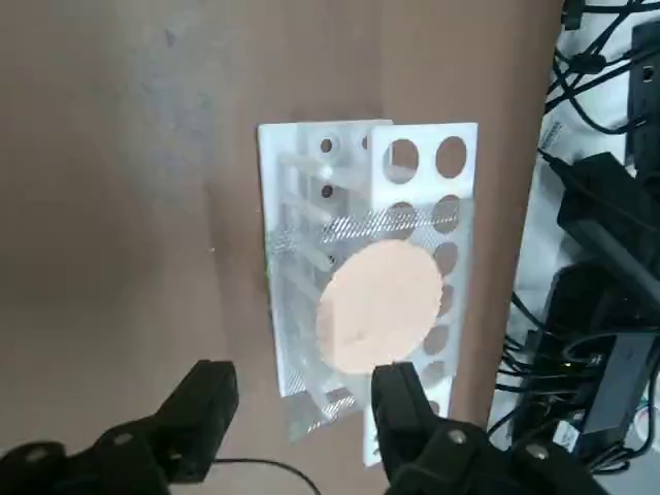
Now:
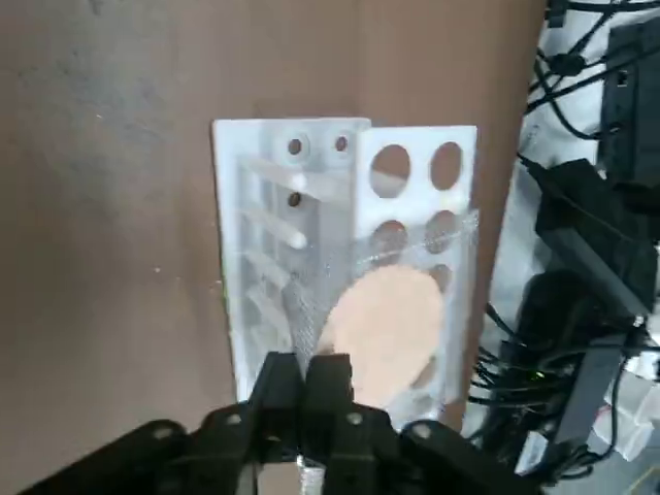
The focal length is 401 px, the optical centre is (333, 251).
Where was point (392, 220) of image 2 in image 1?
[402, 202]
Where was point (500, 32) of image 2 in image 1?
[515, 37]
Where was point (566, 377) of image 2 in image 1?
[595, 367]
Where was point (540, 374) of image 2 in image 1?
[568, 364]
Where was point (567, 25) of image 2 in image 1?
[585, 27]
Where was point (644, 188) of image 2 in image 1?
out of view
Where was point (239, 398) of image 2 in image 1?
[279, 365]
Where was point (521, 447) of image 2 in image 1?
[551, 437]
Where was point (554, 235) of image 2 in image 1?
[576, 226]
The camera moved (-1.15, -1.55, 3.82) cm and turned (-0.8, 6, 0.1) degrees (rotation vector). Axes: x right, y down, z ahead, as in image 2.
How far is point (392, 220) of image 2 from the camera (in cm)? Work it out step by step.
In image 1: (402, 202)
Lens distortion: small
Corrected for the turn = (402, 202) rotated by (0.8, -6, -0.1) degrees = (359, 197)
Disparity in x = 359 - 392 = -33 px
Pixels from centre = 359 - 333 = 26 px
Depth = (focal length × move right - pixels from centre × move ahead) / disparity = (401 × (-1.15) - 26 × 3.82) / (-33) = (-461.15 - 99.32) / (-33) = -560.47 / (-33) = 17.0 cm
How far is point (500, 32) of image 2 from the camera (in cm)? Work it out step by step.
In image 1: (515, 37)
Lens distortion: small
Corrected for the turn = (515, 37) rotated by (0.8, -6, -0.1) degrees = (467, 38)
Disparity in x = 467 - 500 = -33 px
Pixels from centre = 467 - 333 = 134 px
Depth = (focal length × move right - pixels from centre × move ahead) / disparity = (401 × (-1.15) - 134 × 3.82) / (-33) = (-461.15 - 511.88) / (-33) = -973.03 / (-33) = 29.5 cm
